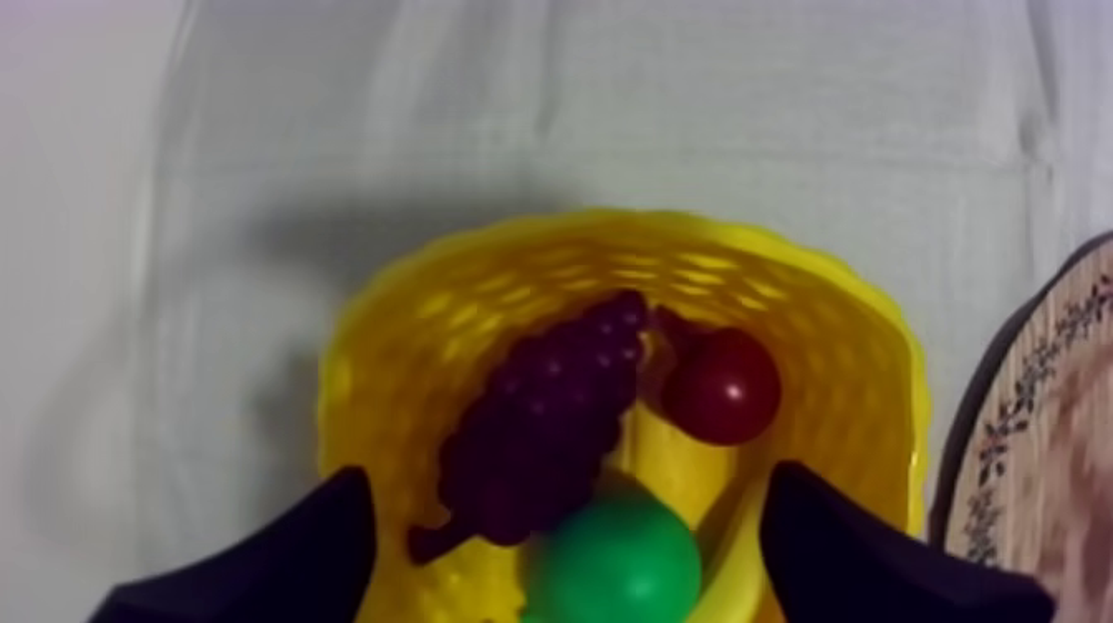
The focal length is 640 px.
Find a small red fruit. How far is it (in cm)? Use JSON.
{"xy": [721, 385], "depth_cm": 25.0}
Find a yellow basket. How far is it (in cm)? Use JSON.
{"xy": [496, 274], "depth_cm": 22.0}
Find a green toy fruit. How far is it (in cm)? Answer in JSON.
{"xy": [613, 560], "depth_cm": 23.6}
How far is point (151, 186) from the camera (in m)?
0.350
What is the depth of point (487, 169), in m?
0.315
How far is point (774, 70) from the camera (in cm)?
29.6
